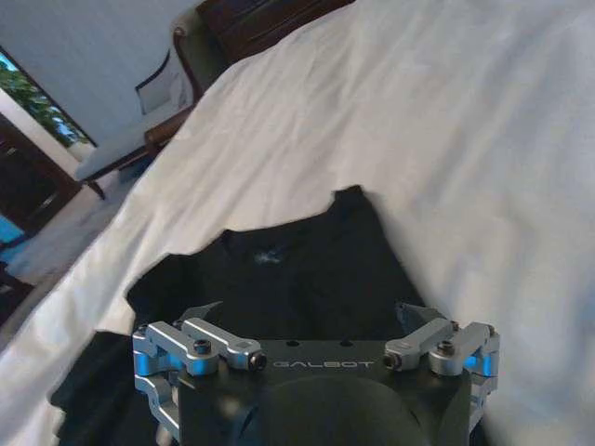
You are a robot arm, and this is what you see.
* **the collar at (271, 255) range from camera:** 40.1cm
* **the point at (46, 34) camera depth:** 337.0cm
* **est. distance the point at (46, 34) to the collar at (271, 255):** 415.9cm
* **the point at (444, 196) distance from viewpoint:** 34.4cm
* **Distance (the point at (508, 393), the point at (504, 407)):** 0.9cm
